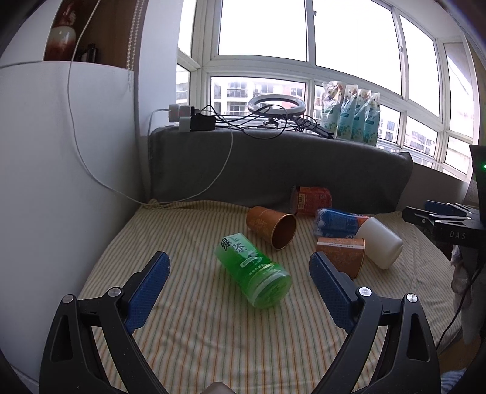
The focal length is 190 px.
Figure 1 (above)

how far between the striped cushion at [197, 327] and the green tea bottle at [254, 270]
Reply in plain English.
The distance of the striped cushion at [197, 327] from the green tea bottle at [254, 270] is about 10.7 cm.

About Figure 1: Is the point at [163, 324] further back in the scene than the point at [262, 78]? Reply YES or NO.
NO

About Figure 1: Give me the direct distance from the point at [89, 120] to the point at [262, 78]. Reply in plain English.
The distance from the point at [89, 120] to the point at [262, 78] is 109.0 cm.

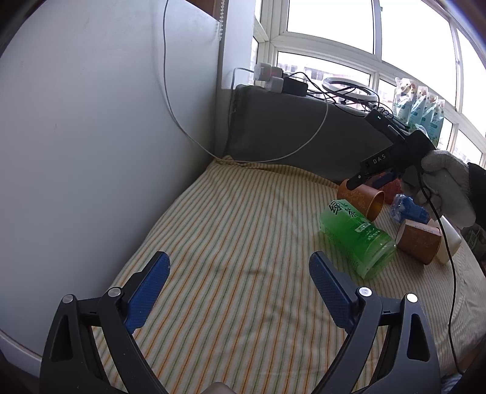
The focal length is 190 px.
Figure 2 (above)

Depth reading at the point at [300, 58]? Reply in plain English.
In camera coordinates, the point at [300, 58] has a depth of 88.3 cm.

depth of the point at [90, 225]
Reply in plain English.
Measured from the camera, the point at [90, 225] is 17.3 cm away.

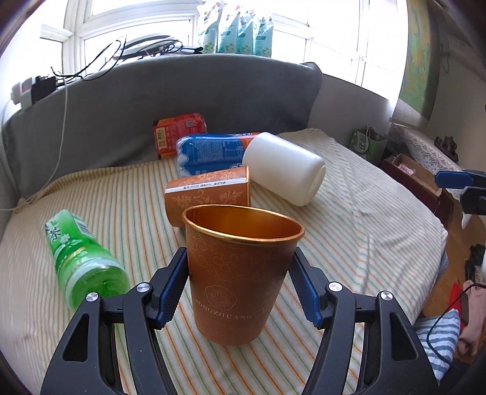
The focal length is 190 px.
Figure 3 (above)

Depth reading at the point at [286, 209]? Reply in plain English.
The camera is separated from the point at [286, 209] by 23.5 cm.

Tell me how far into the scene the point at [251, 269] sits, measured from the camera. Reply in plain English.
Along the camera's viewing axis, the point at [251, 269] is 7.9 cm out.

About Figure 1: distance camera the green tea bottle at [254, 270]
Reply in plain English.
The distance between the lens and the green tea bottle at [254, 270] is 22.4 cm.

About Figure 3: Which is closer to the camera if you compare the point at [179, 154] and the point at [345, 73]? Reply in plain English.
When the point at [179, 154] and the point at [345, 73] are compared by distance to the camera, the closer is the point at [179, 154].

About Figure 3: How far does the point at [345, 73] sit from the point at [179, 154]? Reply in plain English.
The point at [179, 154] and the point at [345, 73] are 195.3 cm apart.

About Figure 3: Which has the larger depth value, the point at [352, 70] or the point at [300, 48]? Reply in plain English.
In terms of distance to the camera, between the point at [352, 70] and the point at [300, 48] the larger belongs to the point at [352, 70].

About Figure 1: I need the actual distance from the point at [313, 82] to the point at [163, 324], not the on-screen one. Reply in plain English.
The point at [163, 324] lies at a distance from the point at [313, 82] of about 136.2 cm.

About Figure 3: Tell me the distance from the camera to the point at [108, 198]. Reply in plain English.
The distance from the camera to the point at [108, 198] is 23.3 cm.

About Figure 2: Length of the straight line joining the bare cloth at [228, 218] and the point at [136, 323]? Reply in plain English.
A straight line from the bare cloth at [228, 218] to the point at [136, 323] would be 22.6 cm long.

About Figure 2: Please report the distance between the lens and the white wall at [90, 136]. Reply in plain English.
The camera is separated from the white wall at [90, 136] by 15.0 cm.

